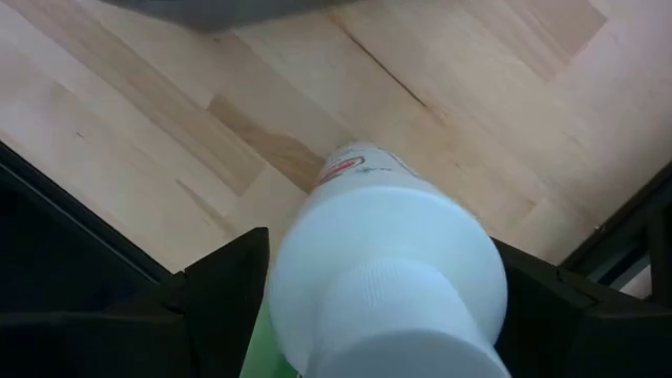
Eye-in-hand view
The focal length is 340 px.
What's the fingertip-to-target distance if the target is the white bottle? 5.5 centimeters.
